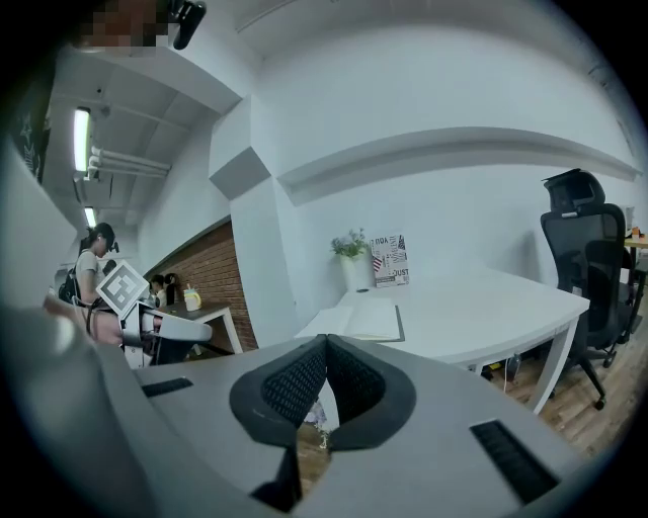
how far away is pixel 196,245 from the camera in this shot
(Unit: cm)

146.1

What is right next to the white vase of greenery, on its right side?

A board or sign covered in printed lettering is just to the right of the vase.

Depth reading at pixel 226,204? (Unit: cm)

102.8

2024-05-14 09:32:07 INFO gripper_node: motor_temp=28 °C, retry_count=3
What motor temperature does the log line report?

The log line reports a motor temperature of 28 °C.

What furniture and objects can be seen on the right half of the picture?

A white table, a black mesh office chair, a printed board and part of another desk.

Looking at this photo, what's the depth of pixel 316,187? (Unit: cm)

89.7

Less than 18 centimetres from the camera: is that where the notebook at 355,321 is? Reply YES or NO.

NO

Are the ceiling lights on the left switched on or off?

The ceiling lights on the left are switched on.

